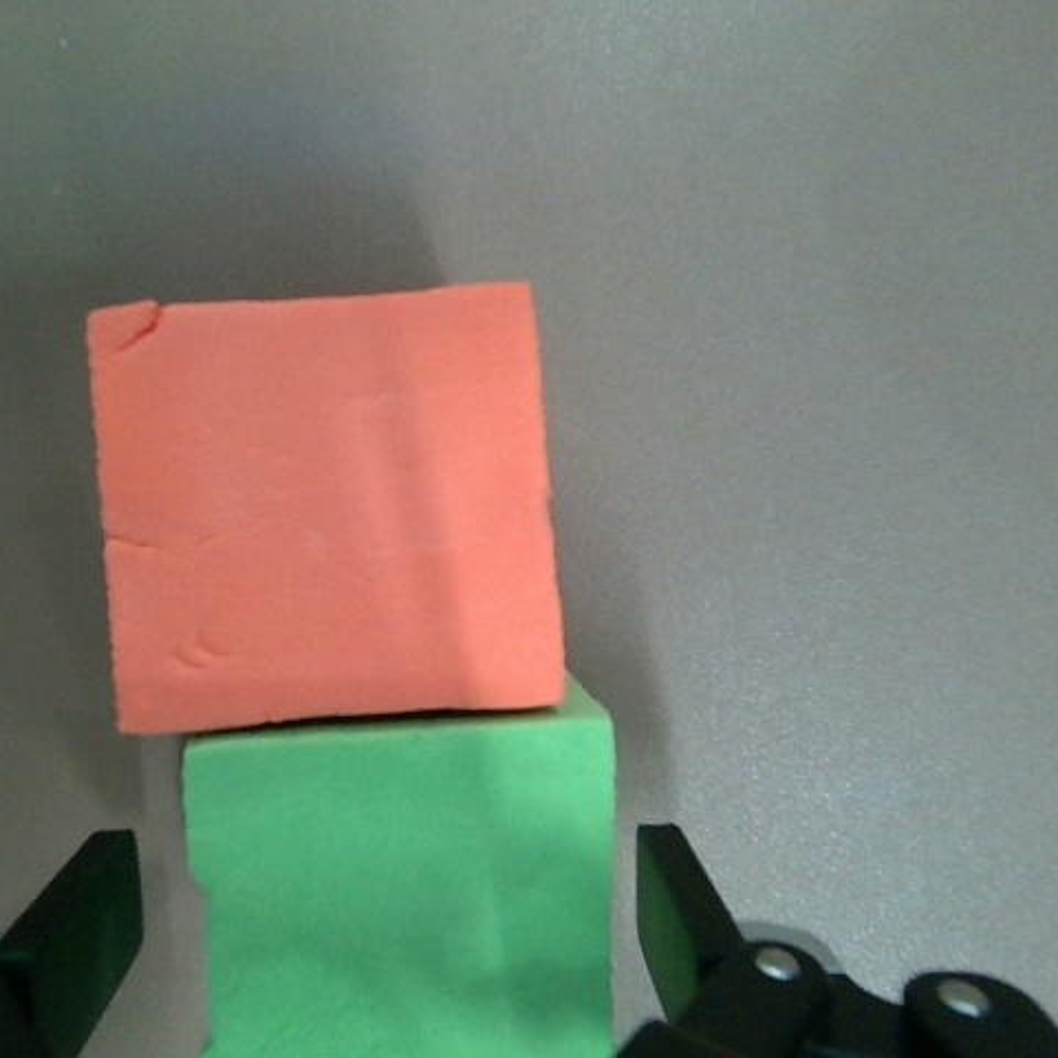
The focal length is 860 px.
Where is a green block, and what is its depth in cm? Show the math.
Position in the image: (404, 876)
Edge pixels: (192, 868), (611, 868)
Apparent span = 611 - 192 = 419 px
Actual span ≈ 5.6 cm
Depth = focal length · actual span / apparent span = 860 · 5.6 / 419 = 11.5 cm
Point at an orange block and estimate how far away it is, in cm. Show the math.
Position in the image: (325, 463)
Edge pixels: (104, 521), (548, 489)
Apparent span = √((548 - 104)² + (521 - 489)²) = 445 px
Actual span ≈ 5.9 cm
Depth = focal length · actual span / apparent span = 860 · 5.9 / 445 = 11.4 cm
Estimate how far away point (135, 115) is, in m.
0.182
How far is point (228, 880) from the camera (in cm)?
11.2
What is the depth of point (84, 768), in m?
0.179
